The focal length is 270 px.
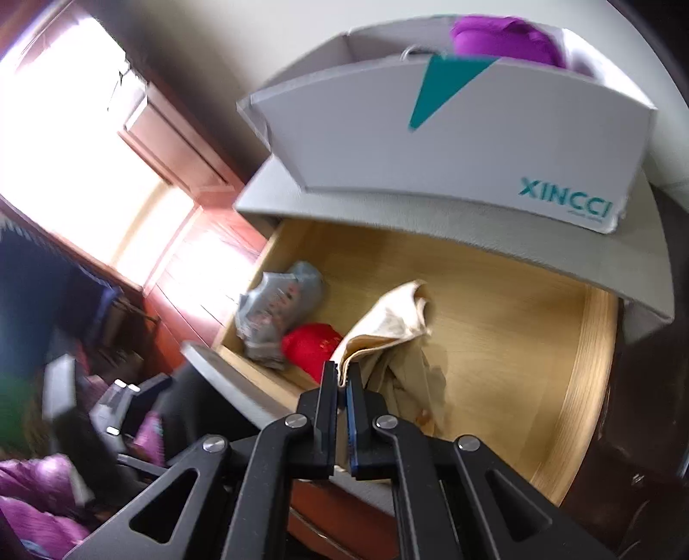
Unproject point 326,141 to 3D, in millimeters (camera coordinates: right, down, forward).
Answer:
(-11, -118, 177)

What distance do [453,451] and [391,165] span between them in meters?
0.18

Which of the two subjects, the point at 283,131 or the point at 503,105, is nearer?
the point at 503,105

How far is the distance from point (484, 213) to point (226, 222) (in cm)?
144.8

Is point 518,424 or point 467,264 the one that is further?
point 467,264

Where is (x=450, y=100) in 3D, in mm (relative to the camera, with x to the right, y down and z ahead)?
(58, -104, 103)

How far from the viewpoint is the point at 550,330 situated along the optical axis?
21.4cm

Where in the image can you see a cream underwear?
(388, 327)

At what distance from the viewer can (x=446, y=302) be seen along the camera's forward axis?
281 mm

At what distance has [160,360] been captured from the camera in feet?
3.69

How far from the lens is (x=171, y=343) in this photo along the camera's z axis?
1.14 m

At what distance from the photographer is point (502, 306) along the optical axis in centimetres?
25.0

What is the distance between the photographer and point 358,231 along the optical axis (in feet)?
1.24

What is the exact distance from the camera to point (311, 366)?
0.943ft

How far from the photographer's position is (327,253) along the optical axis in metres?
0.39

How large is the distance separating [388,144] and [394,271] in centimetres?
18.8

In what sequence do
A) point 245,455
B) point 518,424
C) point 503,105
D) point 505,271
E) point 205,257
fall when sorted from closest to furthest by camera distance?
point 245,455
point 503,105
point 518,424
point 505,271
point 205,257

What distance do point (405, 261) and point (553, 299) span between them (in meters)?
0.19
